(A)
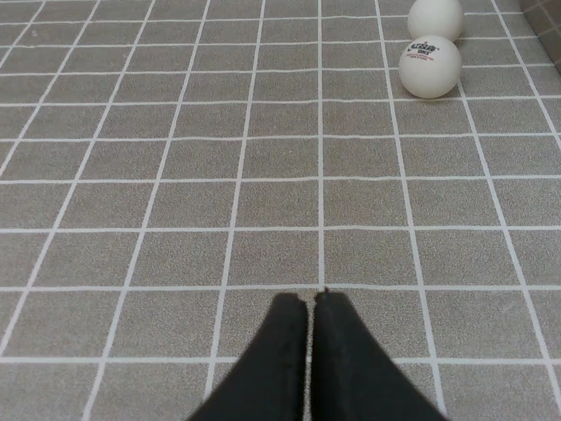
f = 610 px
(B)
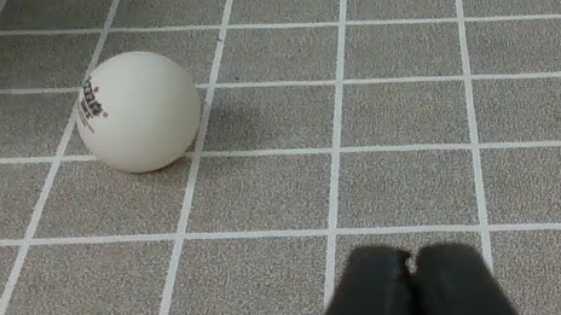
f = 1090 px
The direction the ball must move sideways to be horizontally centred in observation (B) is right.
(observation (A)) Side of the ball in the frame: right.
